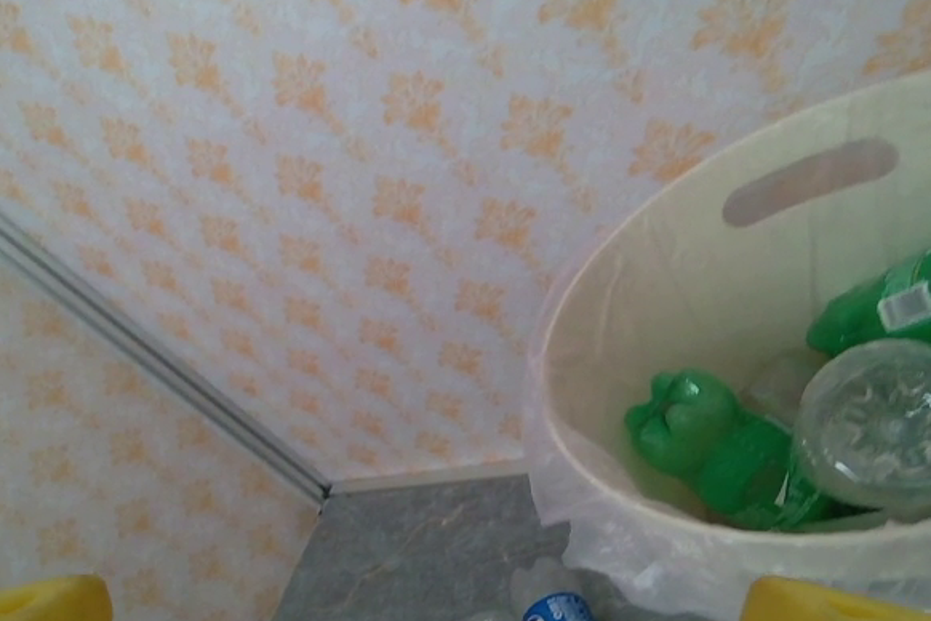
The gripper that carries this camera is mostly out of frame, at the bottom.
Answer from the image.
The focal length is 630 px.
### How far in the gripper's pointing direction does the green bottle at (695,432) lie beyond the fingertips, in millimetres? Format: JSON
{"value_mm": 224}

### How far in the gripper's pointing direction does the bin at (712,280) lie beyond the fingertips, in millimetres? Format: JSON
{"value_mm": 320}

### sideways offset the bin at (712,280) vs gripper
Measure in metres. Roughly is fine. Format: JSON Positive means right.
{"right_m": 0.19}

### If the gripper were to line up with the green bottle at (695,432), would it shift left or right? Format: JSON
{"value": "right"}

